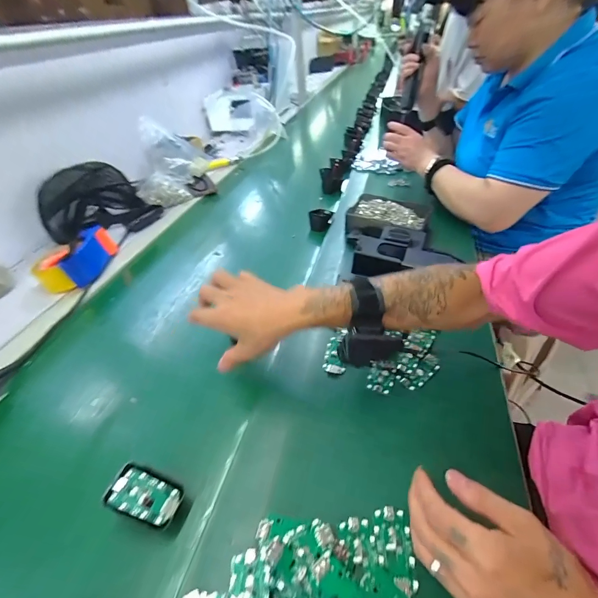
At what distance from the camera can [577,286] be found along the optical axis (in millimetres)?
256

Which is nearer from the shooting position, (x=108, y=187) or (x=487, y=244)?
(x=487, y=244)

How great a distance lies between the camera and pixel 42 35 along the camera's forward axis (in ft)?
3.47

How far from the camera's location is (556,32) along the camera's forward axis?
63.8 centimetres

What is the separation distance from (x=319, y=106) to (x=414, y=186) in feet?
6.52

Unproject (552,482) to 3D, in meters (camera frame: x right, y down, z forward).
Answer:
(0.314, 0.227, 0.390)

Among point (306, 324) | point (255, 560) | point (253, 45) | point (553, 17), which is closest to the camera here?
point (255, 560)

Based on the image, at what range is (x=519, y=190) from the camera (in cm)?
60.6

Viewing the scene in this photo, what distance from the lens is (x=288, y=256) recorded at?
1.50 metres

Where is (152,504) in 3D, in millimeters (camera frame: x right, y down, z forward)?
(-144, 202, 309)

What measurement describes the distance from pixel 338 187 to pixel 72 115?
1.18m

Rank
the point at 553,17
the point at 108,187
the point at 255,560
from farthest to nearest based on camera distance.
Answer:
the point at 108,187, the point at 553,17, the point at 255,560

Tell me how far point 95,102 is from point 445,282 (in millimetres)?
1552

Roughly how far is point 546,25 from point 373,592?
938 mm

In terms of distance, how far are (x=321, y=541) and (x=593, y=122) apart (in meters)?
0.74

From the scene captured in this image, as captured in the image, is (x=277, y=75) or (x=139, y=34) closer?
(x=139, y=34)

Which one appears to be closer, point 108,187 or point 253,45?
point 108,187

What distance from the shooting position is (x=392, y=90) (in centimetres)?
195.8

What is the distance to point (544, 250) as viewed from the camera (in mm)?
289

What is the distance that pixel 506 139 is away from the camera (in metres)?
0.61

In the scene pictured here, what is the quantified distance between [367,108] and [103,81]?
1120 mm

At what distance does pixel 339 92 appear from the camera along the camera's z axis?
248.6 centimetres

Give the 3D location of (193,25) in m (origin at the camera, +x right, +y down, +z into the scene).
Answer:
(-0.414, -1.072, 1.232)
